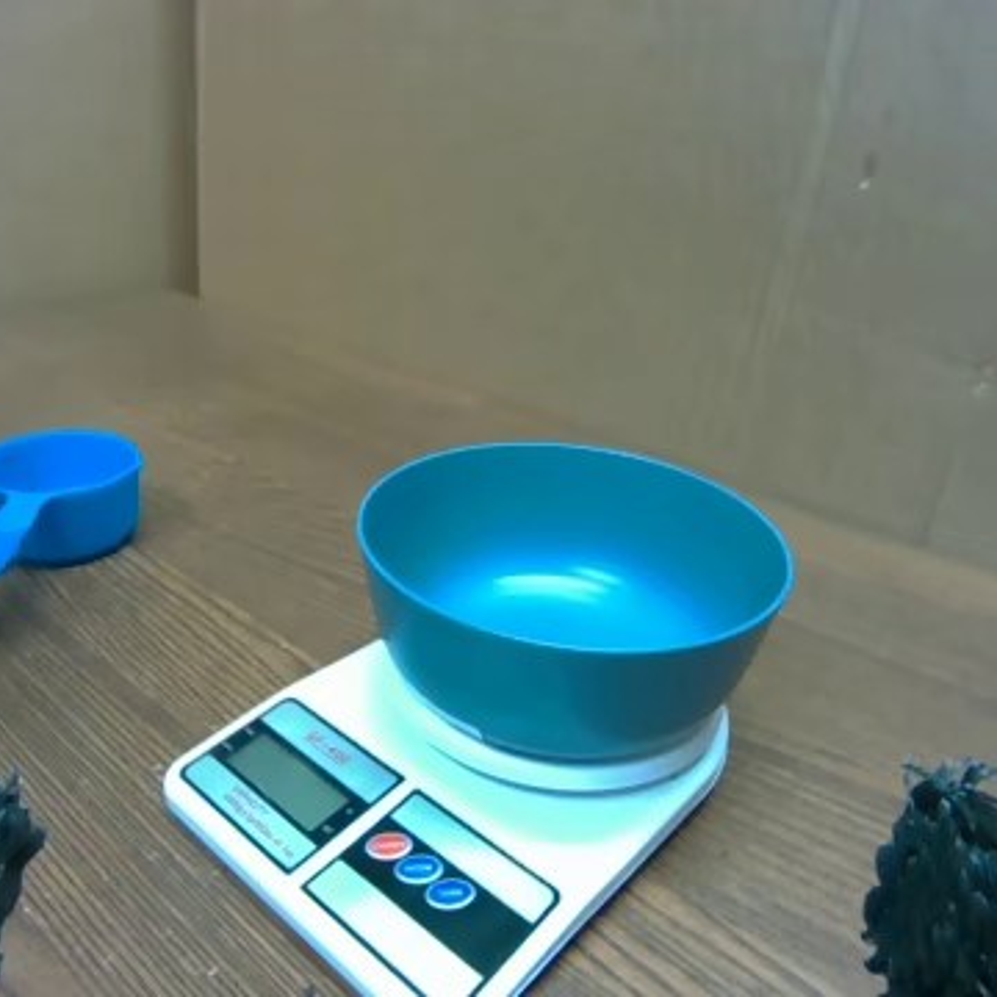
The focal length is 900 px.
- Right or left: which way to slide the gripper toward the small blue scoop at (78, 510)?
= left
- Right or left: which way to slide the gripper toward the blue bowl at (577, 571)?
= right
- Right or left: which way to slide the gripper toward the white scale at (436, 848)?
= left
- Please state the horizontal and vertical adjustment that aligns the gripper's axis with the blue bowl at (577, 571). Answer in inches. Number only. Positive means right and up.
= (2.0, -5.4)
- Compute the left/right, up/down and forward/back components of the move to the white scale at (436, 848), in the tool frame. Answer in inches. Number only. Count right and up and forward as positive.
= (-0.4, -6.5, 6.2)
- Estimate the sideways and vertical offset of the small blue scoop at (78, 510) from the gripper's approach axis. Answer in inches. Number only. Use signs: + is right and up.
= (-8.1, -5.3)
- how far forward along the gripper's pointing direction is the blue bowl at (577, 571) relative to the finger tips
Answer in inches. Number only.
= 11.8
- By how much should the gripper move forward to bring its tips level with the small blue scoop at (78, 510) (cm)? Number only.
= 35.7
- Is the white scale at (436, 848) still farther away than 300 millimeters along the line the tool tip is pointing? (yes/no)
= No
